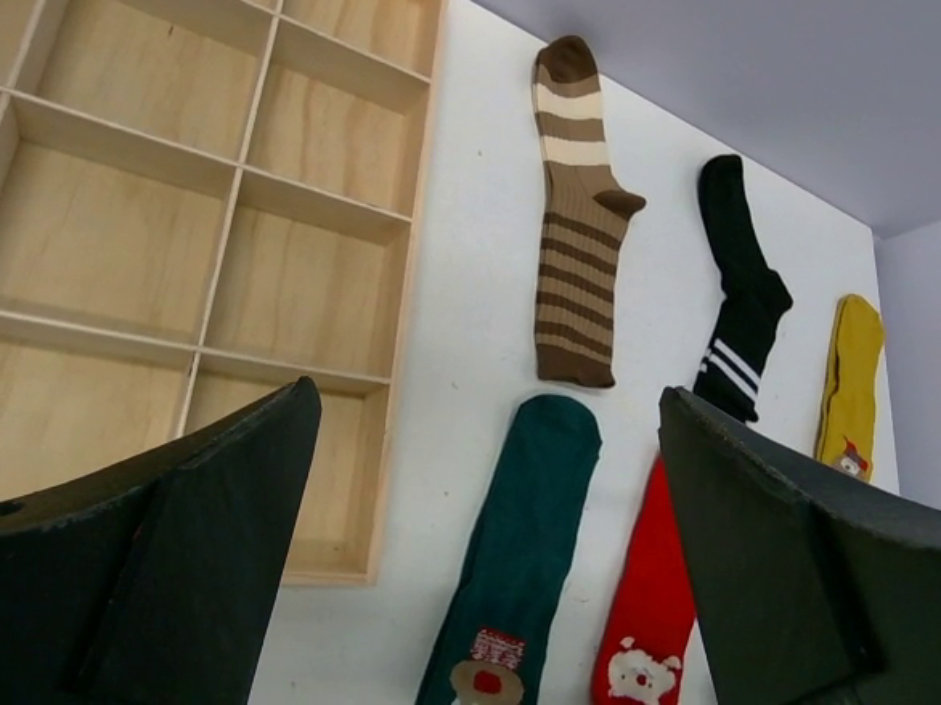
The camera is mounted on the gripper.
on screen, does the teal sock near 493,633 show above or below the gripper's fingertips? below
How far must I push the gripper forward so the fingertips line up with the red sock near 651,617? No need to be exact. around 5 centimeters
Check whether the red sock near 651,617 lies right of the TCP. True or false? true
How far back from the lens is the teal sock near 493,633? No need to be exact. around 42 centimeters
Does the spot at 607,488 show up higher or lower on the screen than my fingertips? lower
